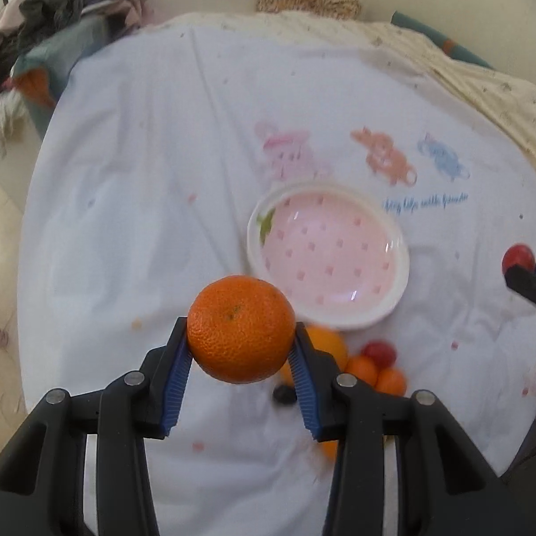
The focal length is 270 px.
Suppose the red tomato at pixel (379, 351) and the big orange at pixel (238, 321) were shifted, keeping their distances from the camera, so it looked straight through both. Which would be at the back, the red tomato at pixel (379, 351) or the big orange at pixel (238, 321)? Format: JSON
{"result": "the red tomato"}

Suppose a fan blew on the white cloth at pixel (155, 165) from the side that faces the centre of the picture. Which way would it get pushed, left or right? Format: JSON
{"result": "left"}

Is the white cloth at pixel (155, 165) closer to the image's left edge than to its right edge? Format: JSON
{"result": "yes"}

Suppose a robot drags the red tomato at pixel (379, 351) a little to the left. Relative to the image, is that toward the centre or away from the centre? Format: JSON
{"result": "toward the centre"}

